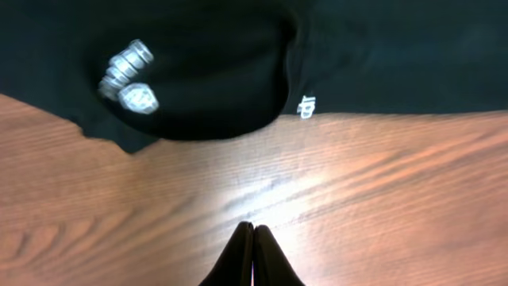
the black fabric at (x=401, y=56) fingertip range: 0.16 meters
